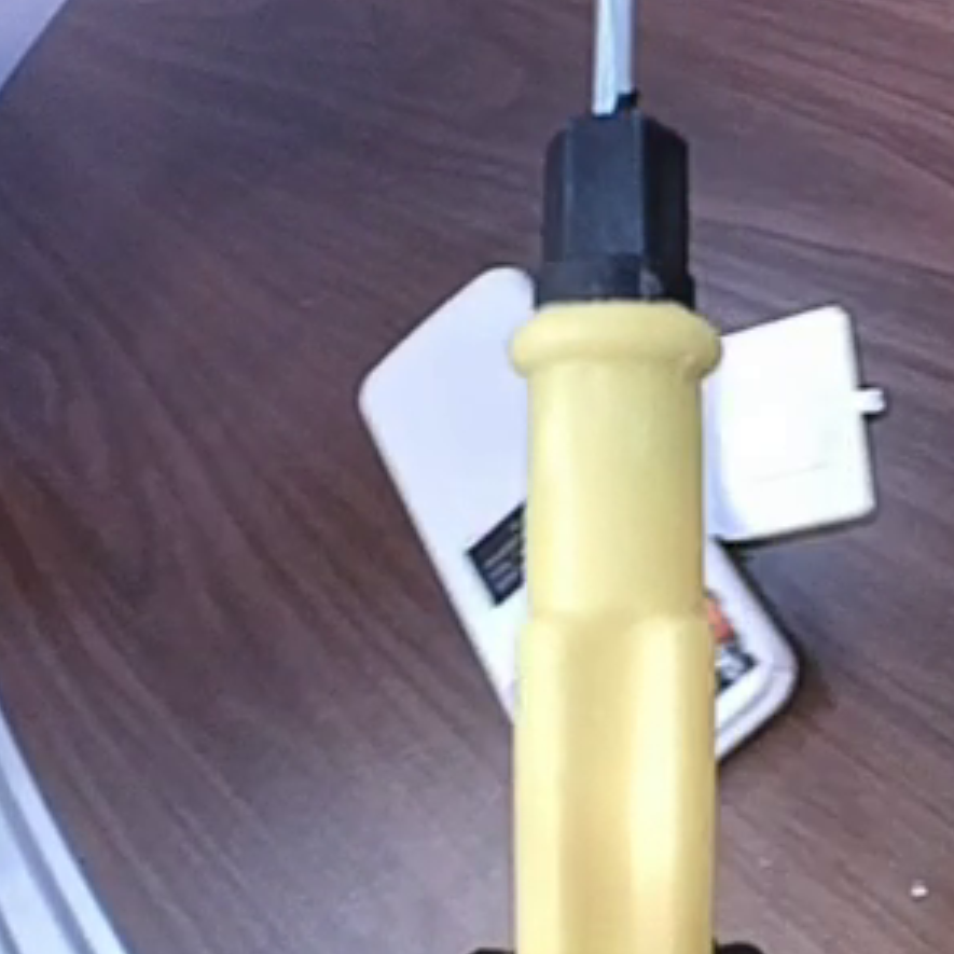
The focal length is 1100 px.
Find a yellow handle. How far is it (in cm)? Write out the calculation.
Location: (619, 645)
Edge pixels: (519, 748), (713, 748)
Size in the image = 713 - 519 = 194 px
Actual size: about 1.5 cm
Depth = focal length * actual size / size in the image = 1100 * 1.5 / 194 = 8.5 cm
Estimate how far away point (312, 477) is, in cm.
29.9
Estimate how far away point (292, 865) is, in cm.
24.7
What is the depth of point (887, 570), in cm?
20.9
